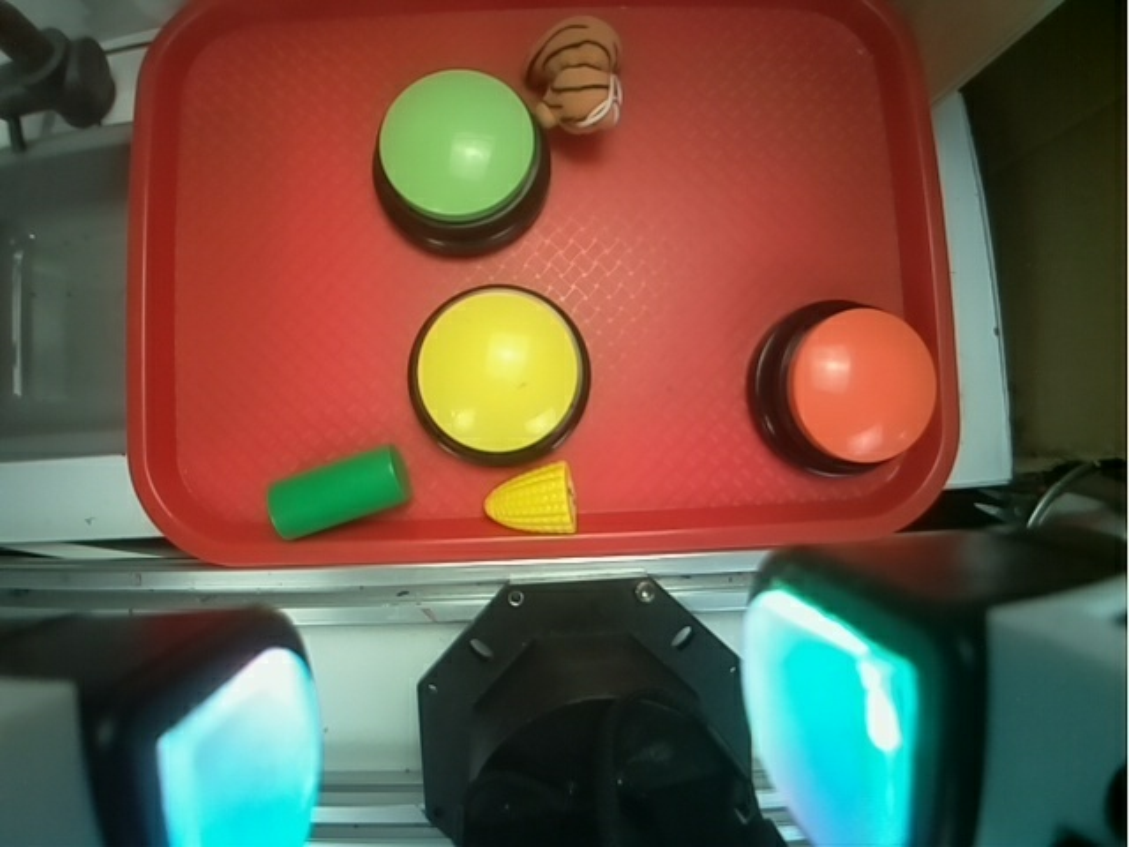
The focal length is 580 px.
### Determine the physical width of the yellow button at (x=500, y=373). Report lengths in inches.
3.3 in

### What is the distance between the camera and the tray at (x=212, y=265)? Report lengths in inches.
11.6 in

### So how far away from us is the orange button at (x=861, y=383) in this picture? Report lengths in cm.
26.5 cm

